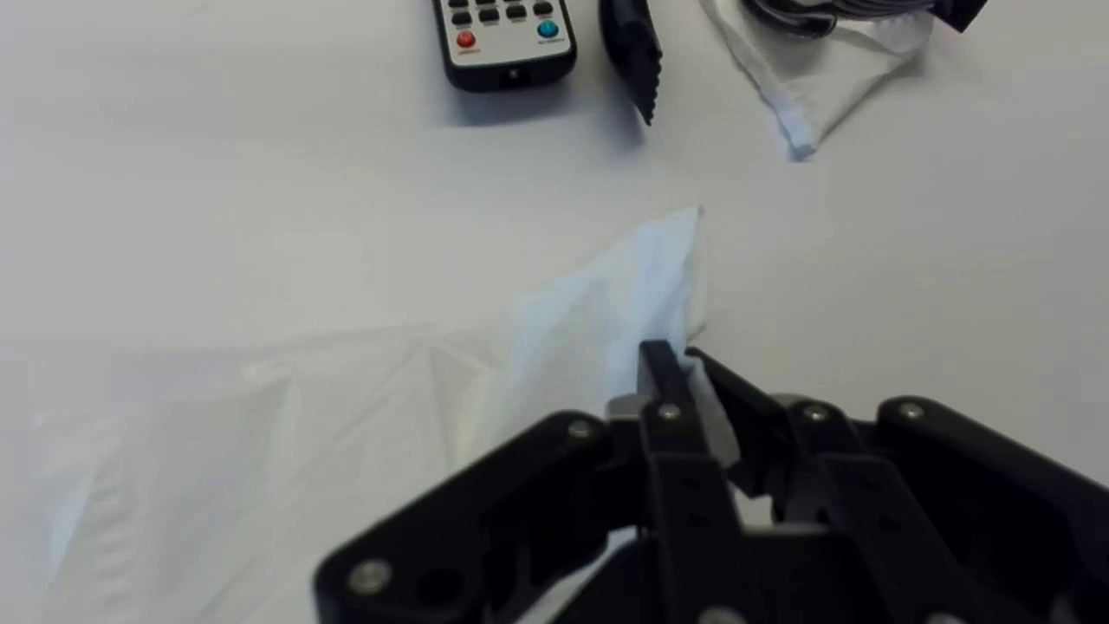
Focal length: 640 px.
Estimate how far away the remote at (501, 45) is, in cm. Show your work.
Real size ≈ 5.2 cm
Edge pixels: (441, 45), (575, 45)
Size in pixels = 575 - 441 = 134 px
Depth = focal length · real size / size in pixels = 640 · 5.2 / 134 = 24.8 cm
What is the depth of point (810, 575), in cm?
8.7
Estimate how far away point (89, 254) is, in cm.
22.9
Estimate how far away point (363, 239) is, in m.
0.236
